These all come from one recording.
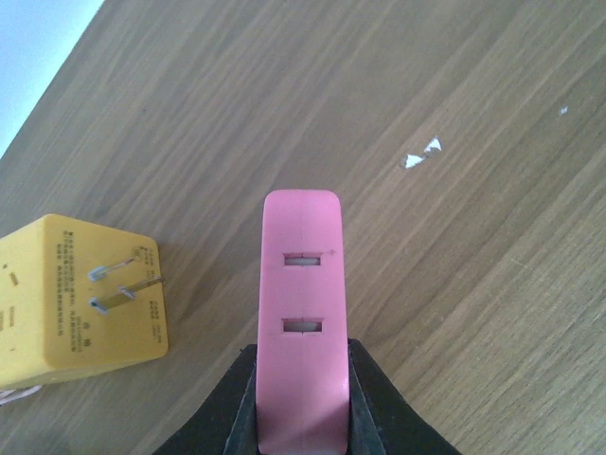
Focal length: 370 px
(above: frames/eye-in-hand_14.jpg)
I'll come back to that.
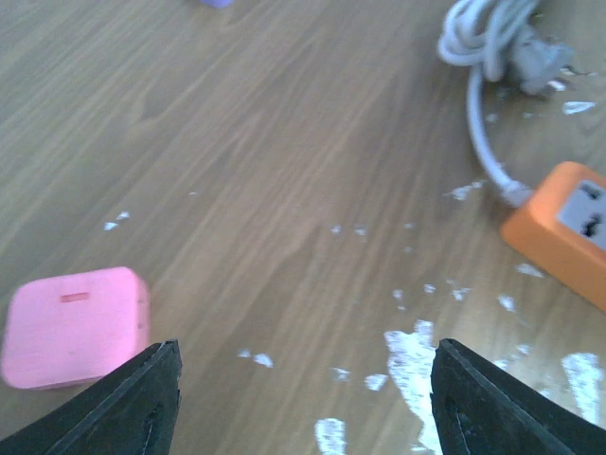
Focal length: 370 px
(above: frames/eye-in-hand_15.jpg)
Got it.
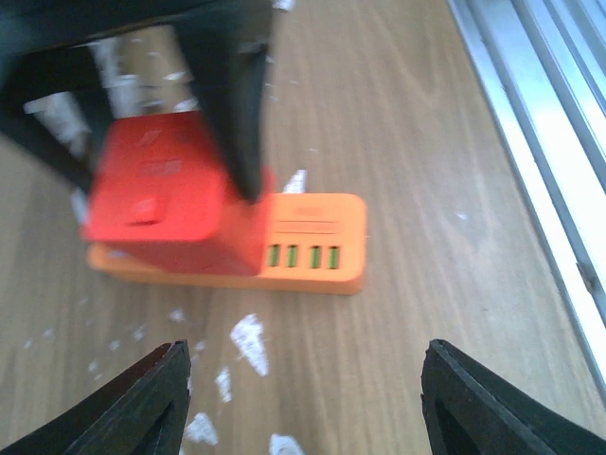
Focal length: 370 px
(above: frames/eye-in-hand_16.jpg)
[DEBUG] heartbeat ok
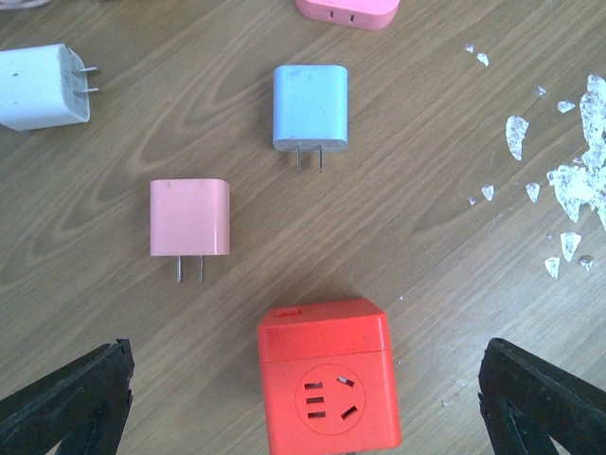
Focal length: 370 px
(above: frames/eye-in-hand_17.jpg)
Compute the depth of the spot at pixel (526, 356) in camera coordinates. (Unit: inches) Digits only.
3.1

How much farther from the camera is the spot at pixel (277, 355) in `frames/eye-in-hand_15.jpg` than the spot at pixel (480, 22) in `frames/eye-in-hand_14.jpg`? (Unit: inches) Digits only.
1.8

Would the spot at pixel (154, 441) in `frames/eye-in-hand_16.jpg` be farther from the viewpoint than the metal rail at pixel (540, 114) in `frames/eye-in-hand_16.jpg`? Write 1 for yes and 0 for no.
0

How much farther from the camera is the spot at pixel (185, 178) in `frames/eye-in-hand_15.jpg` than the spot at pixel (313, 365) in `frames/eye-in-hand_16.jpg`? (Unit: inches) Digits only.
1.4

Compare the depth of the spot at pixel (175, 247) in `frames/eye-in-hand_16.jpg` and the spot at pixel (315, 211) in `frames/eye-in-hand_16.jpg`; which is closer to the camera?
spot at pixel (175, 247) in `frames/eye-in-hand_16.jpg`

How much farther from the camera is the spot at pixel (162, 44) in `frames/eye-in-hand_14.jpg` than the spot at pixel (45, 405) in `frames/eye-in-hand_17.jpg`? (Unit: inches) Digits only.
6.4

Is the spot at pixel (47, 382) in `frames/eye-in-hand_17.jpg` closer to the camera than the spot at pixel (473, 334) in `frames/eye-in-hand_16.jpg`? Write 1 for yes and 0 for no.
1

